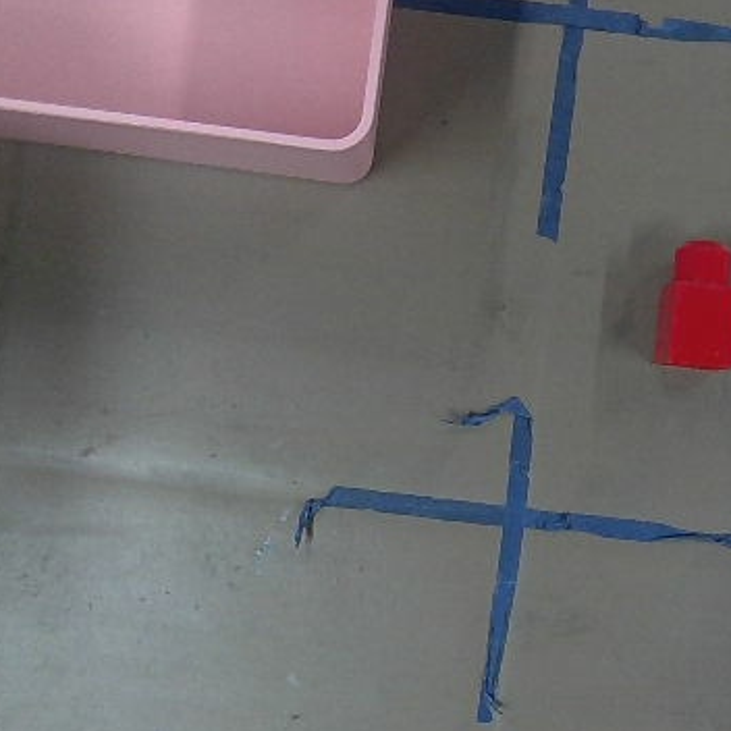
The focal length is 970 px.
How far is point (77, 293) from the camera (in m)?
0.461
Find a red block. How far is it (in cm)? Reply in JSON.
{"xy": [705, 300], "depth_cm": 43.2}
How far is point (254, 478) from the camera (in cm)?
46.5
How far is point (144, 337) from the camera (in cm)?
46.2
